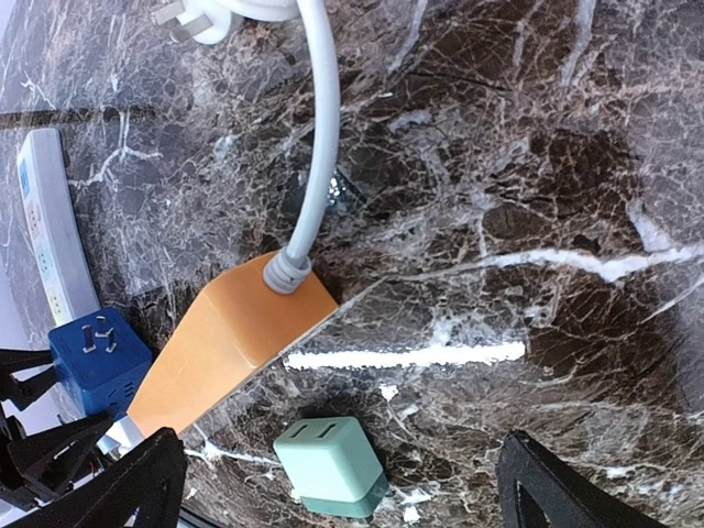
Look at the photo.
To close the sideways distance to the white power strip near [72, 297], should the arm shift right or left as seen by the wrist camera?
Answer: left
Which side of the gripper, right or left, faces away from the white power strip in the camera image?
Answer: right
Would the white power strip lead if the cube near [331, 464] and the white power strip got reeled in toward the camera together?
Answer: no
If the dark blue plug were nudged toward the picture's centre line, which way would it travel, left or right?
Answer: right
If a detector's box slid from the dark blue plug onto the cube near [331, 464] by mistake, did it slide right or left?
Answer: right
